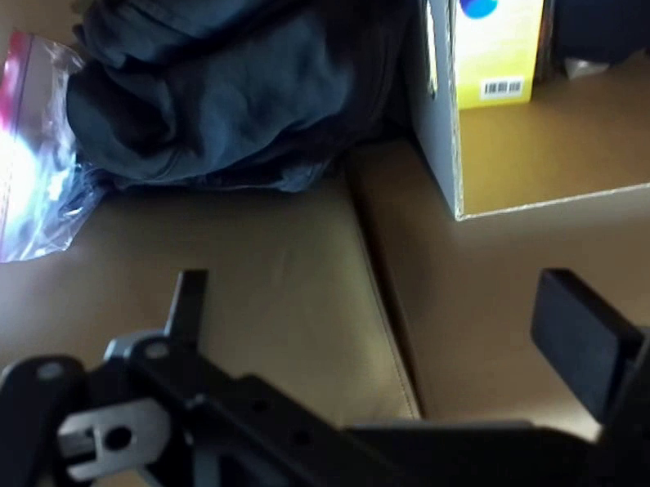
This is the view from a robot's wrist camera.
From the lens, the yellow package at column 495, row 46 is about 78.5cm away.
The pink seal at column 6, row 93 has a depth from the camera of 68.2cm.
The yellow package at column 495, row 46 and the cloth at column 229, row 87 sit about 37.5cm from each other.
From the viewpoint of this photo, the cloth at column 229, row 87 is 59.8cm away.
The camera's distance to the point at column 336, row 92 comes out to 61.7cm.
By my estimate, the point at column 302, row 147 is 67.5cm from the camera.
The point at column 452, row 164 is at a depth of 63.5cm.
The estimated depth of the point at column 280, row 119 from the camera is 62.8cm.
